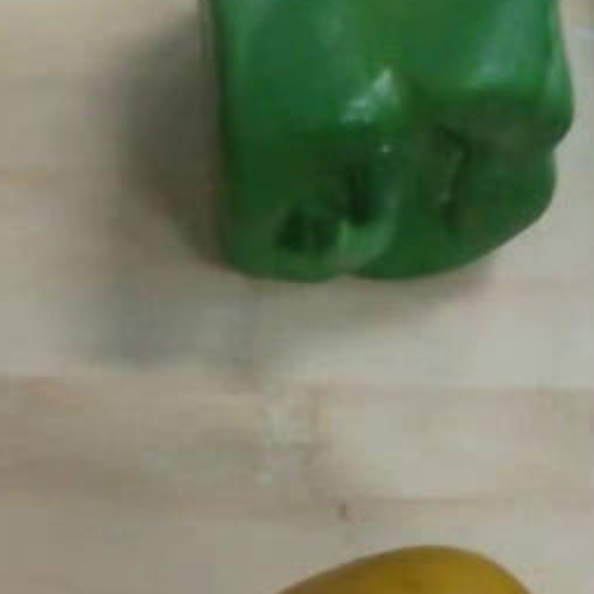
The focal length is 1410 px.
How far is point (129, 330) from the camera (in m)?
0.295
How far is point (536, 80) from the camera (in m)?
0.235
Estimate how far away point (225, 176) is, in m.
0.253
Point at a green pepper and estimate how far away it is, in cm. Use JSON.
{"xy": [394, 85], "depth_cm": 23.5}
